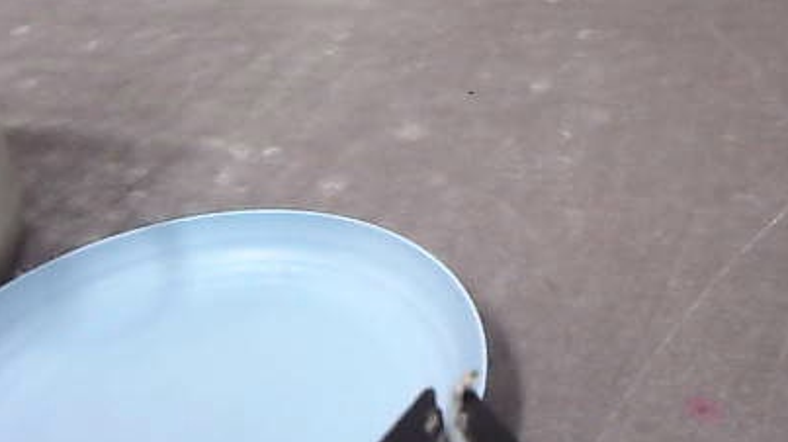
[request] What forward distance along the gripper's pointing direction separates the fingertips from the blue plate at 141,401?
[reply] 15.5 centimetres
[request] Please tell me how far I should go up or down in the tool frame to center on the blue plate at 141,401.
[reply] down by 9.3 centimetres
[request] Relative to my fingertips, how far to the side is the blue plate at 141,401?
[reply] left by 10.7 centimetres
